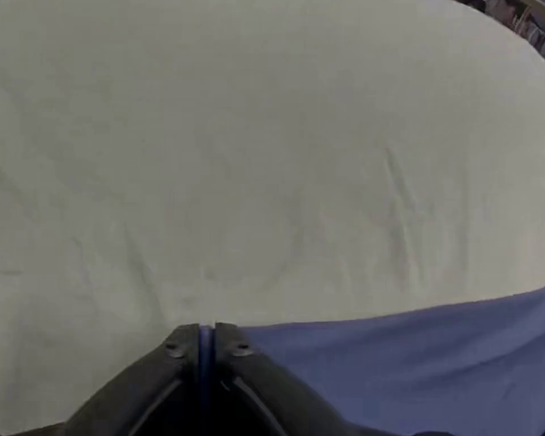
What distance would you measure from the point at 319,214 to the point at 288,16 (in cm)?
31.1

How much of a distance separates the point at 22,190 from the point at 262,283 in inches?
6.78

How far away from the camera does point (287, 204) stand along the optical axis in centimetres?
22.8

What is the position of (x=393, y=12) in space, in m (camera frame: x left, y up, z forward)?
(-0.255, 0.379, 0.516)

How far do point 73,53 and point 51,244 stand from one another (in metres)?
0.21

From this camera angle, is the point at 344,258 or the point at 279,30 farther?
the point at 279,30

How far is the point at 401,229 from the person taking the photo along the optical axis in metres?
0.25

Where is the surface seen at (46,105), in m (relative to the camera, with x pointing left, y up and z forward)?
(0.183, 0.092, 0.207)

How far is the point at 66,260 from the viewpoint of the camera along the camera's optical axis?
16.2cm

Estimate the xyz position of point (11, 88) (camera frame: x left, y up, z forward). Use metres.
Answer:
(0.229, 0.114, 0.203)

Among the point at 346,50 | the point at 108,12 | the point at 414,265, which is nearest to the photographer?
the point at 414,265

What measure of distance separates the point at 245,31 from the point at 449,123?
26.8 centimetres

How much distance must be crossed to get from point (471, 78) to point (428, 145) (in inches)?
10.73

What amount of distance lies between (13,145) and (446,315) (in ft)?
1.07

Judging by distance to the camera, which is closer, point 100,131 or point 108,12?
point 100,131

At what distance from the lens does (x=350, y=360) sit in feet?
0.53

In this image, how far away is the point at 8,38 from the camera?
9.17 inches

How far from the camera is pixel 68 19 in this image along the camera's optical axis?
275 millimetres

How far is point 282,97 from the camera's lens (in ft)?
0.94

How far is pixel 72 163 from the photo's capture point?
19.2 centimetres

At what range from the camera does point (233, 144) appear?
0.24 metres

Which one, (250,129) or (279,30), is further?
(279,30)

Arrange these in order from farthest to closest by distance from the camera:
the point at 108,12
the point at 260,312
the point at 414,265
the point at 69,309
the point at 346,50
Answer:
the point at 346,50 → the point at 108,12 → the point at 414,265 → the point at 260,312 → the point at 69,309
